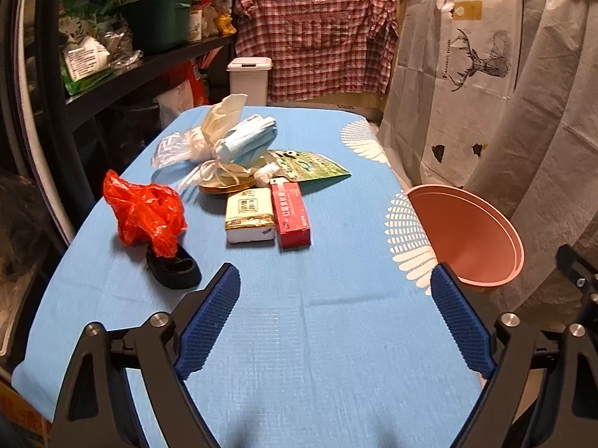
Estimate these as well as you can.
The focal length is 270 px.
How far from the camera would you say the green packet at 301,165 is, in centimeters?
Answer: 37.5 centimeters.
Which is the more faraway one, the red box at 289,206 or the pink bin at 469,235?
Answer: The pink bin.
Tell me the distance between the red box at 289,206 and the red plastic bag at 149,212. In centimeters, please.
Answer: 15.7 centimeters.
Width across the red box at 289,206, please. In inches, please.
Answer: 1.3 inches.
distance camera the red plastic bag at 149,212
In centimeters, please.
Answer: 18.7 centimeters.
